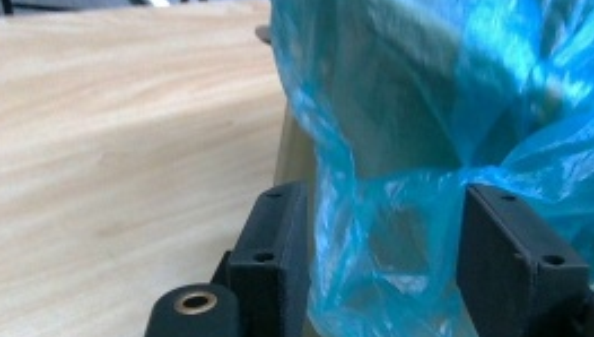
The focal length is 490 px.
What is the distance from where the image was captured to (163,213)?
1.055 feet

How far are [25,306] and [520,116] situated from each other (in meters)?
0.247

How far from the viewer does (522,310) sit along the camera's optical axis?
0.239ft

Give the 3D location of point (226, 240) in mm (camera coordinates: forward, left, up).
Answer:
(317, 44, -47)

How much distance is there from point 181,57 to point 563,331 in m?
0.441

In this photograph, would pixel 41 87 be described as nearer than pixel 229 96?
Yes

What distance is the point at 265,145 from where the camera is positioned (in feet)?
1.314

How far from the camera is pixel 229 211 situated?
33.7cm

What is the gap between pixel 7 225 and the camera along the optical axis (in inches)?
11.34

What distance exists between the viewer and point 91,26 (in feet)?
1.532

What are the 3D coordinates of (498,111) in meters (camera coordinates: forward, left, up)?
(0.144, -0.060, 0.017)

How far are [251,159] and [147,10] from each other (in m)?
0.230

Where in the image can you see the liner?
(405, 286)

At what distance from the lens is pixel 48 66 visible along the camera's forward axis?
16.03 inches

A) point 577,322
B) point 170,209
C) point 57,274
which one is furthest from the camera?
point 170,209

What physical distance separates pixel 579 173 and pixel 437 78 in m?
0.049

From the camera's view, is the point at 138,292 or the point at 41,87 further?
the point at 41,87

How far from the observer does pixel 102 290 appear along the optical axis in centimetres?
27.1
